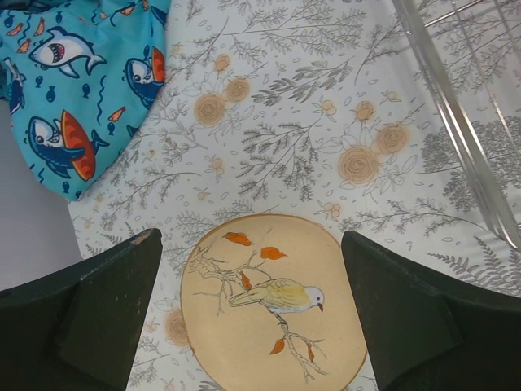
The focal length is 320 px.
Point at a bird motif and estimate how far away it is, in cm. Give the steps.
Pixel: (273, 305)
Edges: (273, 313), (284, 278)
Size in the image = √((284 − 273)² + (313 − 278)²) = 37 px
Real size ≈ 4.1 cm
Depth = focal length × real size / size in the image = 320 × 4.1 / 37 = 35.5 cm
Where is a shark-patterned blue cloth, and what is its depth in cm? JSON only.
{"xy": [73, 90], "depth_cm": 36.0}
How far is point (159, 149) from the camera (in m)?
0.398
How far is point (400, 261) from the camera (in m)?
0.102
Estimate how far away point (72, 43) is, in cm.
35.9
